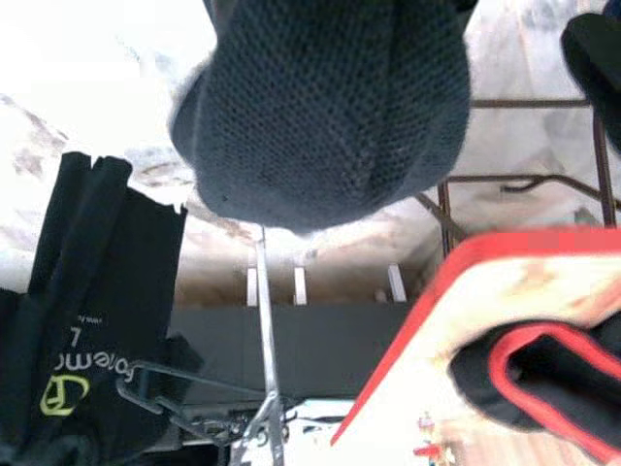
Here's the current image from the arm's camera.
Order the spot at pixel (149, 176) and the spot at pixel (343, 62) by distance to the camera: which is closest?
spot at pixel (343, 62)
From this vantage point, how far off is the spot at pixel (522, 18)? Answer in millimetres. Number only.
842
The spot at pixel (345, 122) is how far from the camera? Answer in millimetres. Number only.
73
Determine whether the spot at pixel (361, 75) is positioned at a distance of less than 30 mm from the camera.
no
